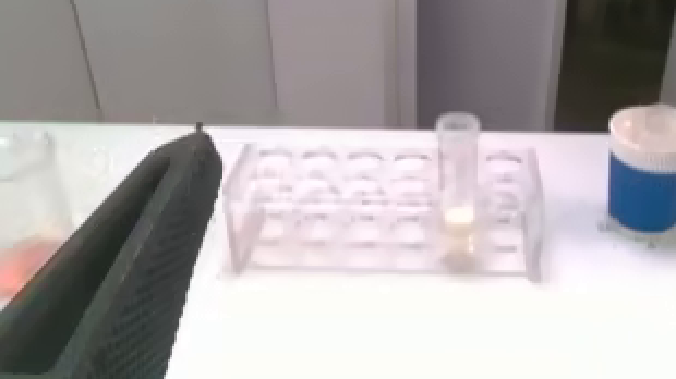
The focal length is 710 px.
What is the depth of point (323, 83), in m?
1.359
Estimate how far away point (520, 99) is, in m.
1.353
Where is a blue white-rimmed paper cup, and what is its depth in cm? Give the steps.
Location: (657, 147)
Edges: (658, 105), (658, 231)
Size in pixels = 231 − 105 = 126 px
Physical size ≈ 10.3 cm
Distance = focal length × physical size / size in pixels = 710 × 10.3 / 126 = 58.0 cm
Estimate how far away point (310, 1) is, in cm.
129.2
